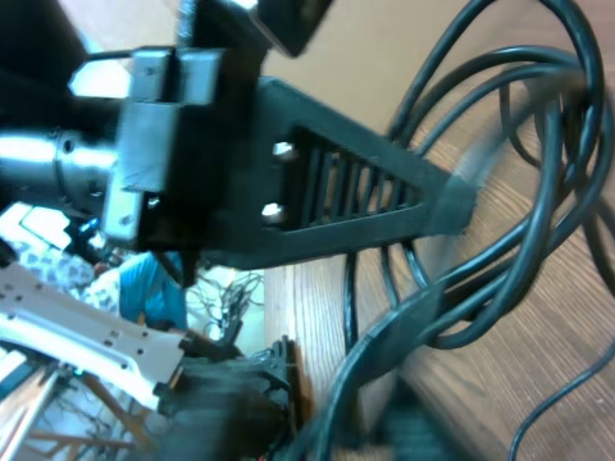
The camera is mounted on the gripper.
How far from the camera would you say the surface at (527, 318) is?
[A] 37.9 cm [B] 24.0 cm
[A]
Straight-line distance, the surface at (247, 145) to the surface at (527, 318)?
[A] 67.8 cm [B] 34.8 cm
[B]
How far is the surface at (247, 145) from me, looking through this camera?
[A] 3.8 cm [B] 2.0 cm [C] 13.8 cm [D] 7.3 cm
[C]
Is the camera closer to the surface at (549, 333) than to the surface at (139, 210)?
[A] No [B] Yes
[A]
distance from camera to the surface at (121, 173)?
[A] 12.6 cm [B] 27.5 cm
[A]
